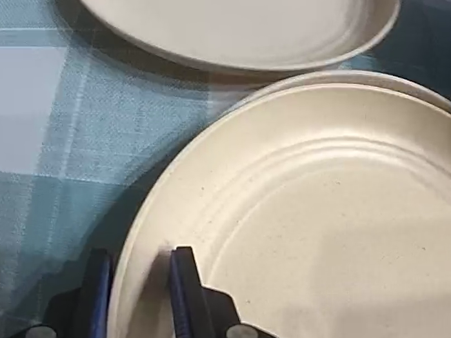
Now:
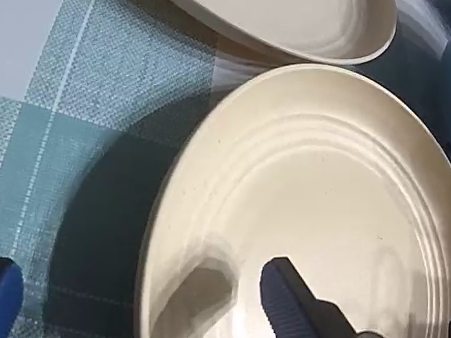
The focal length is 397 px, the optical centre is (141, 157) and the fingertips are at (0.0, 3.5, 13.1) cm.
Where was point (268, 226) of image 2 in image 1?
[277, 262]
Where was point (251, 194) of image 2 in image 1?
[251, 233]
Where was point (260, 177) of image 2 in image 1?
[261, 213]
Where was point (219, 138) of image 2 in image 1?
[201, 185]
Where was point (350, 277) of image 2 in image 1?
[394, 287]
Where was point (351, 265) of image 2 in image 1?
[393, 277]
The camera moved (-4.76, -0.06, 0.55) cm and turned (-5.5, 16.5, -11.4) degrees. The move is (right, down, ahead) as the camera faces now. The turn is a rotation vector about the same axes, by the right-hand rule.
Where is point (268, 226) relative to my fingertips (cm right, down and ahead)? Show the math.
In image 1: (277, 262)
Lens distortion: noticeable, but triangulation still works here
With the camera's turn undone = (277, 262) rotated by (5.5, -16.5, 11.4) degrees = (139, 230)
Parallax in x = 139 - 268 = -129 px
Pixels from centre = 139 - 141 = -2 px
Depth = (focal length * move right - pixels from centre * move ahead) / parallax = (397 * (-4.76) - (-2) * 0.55) / (-129) = (-1889.72 - (-1.1)) / (-129) = -1888.62 / (-129) = 14.6 cm
Right of the camera ~ 4.9 cm
Down from the camera ~ 2.7 cm
From the fingertips = (right, down, depth) - fingertips = (4.9, 2.7, 14.6) - (0.0, 3.5, 13.1) = (4.9, -0.8, 1.5) cm
Between the fingers? no
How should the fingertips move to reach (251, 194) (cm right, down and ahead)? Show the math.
In image 1: (251, 233)
Lens distortion: small
With the camera's turn undone = (251, 233) rotated by (5.5, -16.5, 11.4) degrees = (121, 200)
Parallax in x = 121 - 251 = -130 px
Pixels from centre = 121 - 141 = -20 px
Depth = (focal length * move right - pixels from centre * move ahead) / parallax = (397 * (-4.76) - (-20) * 0.55) / (-130) = (-1889.72 - (-11)) / (-130) = -1878.72 / (-130) = 14.5 cm
Right of the camera = (x - centre x) * depth / focal length = (251 - 141) * 14.5 / 397 = 4.0 cm
Down from the camera = (y - centre y) * depth / focal length = (194 - 157) * 14.5 / 397 = 1.4 cm
From the fingertips = (right, down, depth) - fingertips = (4.0, 1.4, 14.5) - (0.0, 3.5, 13.1) = (4.0, -2.1, 1.4) cm
Between the fingers? no
